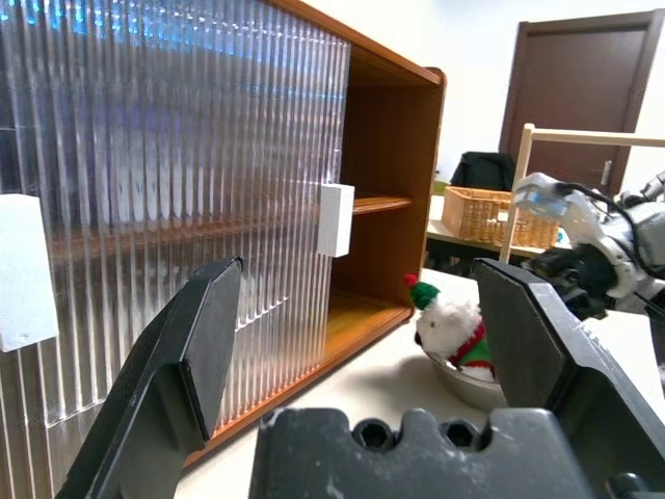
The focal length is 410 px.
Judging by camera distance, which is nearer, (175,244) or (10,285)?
(10,285)

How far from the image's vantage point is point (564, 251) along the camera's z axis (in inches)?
14.93

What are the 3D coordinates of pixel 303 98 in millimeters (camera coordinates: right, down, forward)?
(-21, -108, 291)

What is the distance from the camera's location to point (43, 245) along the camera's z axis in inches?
6.00

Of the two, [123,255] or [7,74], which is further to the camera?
[123,255]

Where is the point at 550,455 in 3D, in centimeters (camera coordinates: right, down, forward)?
(2.9, 2.8, 5.4)

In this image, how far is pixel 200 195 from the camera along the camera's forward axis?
235 mm

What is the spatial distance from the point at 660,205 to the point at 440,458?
17.18 inches

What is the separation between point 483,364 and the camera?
0.368m

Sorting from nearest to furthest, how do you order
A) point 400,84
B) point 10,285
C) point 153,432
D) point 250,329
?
point 153,432 < point 10,285 < point 250,329 < point 400,84

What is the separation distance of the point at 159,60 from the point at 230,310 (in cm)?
16.0

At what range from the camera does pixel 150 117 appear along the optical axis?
20.1 centimetres

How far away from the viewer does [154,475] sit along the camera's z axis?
6.5cm

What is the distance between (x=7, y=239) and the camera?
14.3 centimetres

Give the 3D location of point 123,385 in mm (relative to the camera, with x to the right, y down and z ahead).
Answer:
(-34, 22, 65)

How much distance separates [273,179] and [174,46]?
4.01 inches

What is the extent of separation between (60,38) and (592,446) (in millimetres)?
216

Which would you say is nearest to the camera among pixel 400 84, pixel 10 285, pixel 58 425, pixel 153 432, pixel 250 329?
pixel 153 432

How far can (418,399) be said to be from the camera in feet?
1.245

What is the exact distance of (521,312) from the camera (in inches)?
3.35

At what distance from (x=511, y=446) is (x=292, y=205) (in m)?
0.260

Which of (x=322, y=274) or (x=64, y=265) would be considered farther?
(x=322, y=274)
